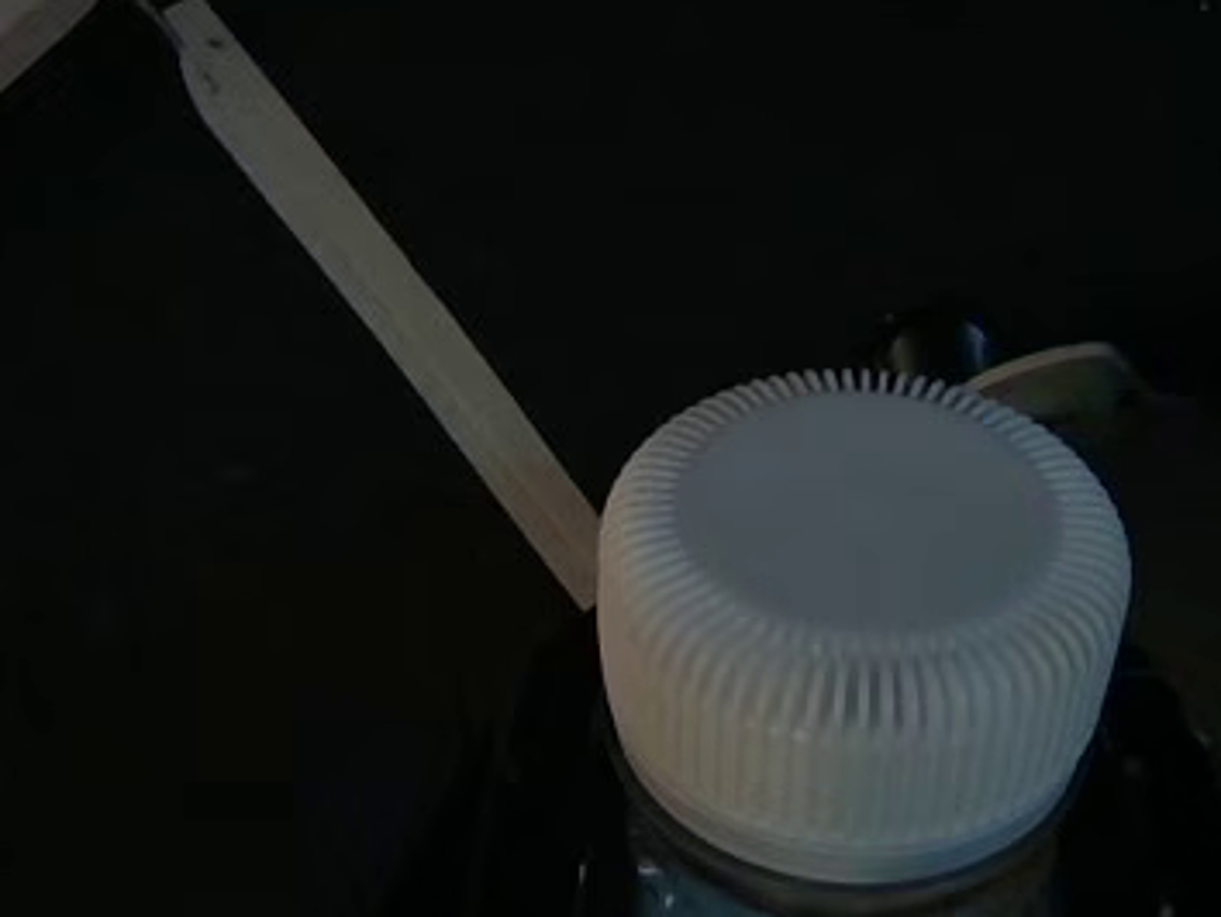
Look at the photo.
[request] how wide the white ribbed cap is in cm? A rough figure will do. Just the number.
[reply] 3
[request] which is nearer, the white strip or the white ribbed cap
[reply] white ribbed cap
